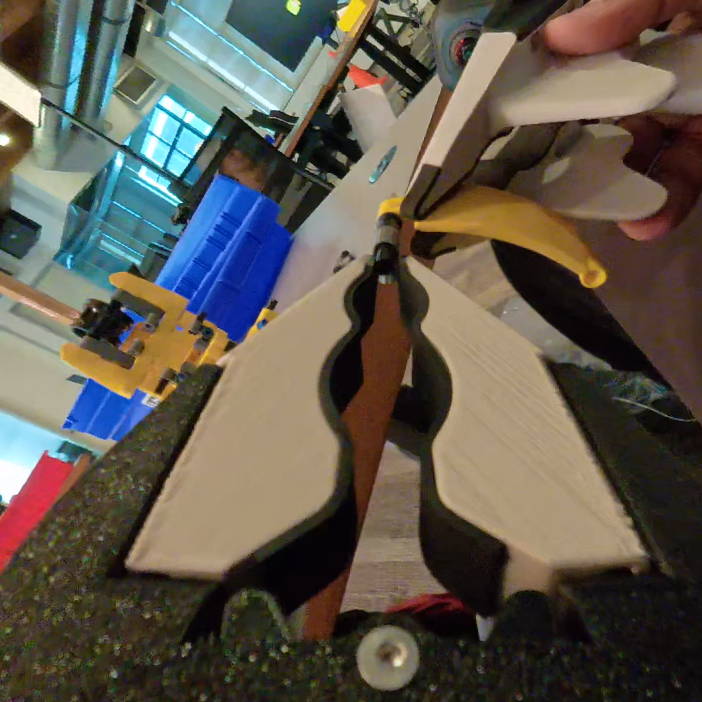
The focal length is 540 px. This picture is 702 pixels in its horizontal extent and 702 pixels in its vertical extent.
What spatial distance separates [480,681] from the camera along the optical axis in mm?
52

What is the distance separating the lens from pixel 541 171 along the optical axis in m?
0.17

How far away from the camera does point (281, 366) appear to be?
97mm

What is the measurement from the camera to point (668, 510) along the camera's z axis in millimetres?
69

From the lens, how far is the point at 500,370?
9.3 cm

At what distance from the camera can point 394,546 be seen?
0.49 meters

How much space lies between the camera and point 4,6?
179.25 inches

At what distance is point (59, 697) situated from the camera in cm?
5.7
